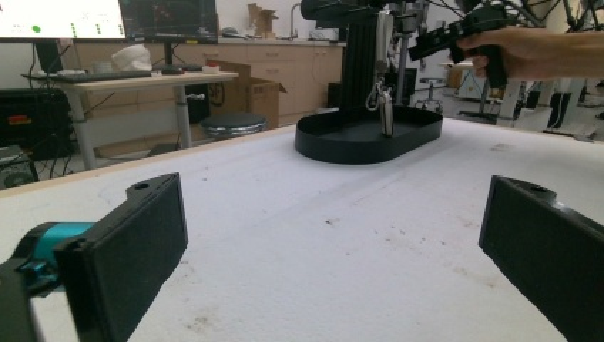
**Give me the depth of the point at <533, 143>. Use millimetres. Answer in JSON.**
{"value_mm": 489}

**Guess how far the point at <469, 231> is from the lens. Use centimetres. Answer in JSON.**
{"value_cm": 24.8}

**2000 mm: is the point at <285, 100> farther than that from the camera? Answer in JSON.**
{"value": true}

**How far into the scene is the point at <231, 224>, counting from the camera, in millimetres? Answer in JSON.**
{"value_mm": 256}

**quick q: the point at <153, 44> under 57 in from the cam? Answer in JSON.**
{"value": false}

